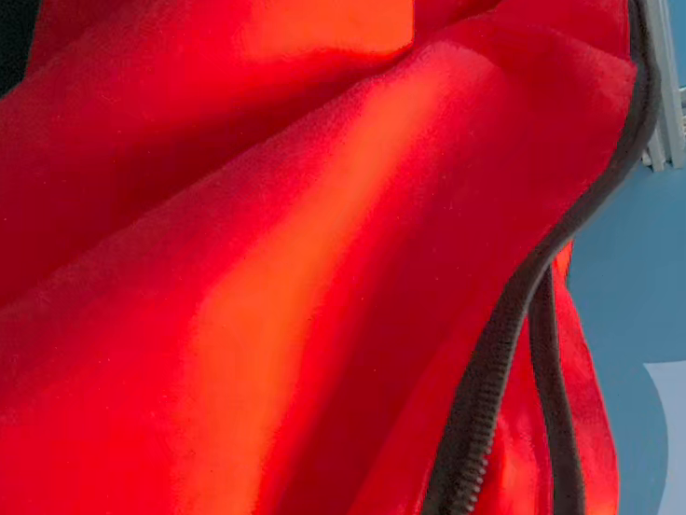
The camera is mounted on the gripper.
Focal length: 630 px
What depth does the camera see the spot at column 632, row 76 at? A rough figure will do. Answer in a sentence.
Answer: The depth is 8 inches.
need distance the spot at column 590, row 308 to the spot at column 218, row 42
A rough figure will do. Tell me briefly.
Answer: approx 27 inches
Camera distance of the spot at column 212, row 105? A rough figure will do. Tell me briefly.
Answer: Looks like 6 inches.
Please report the distance between the lens and the spot at column 218, row 42. A rough figure will do. Answer in a sentence.
Answer: It's about 6 inches away.
In three-dimensional space, how far apart are the spot at column 212, row 105 and the spot at column 508, row 371? A rough figure will do. Answer in a sentence.
Answer: It comes to 3 inches.
How far is the spot at column 508, row 371 from where the picture was taken? A rough figure will do. Tell me briefly.
Answer: About 5 inches.
The spot at column 590, row 308: less than 20 inches from camera? Answer yes or no.
Answer: no
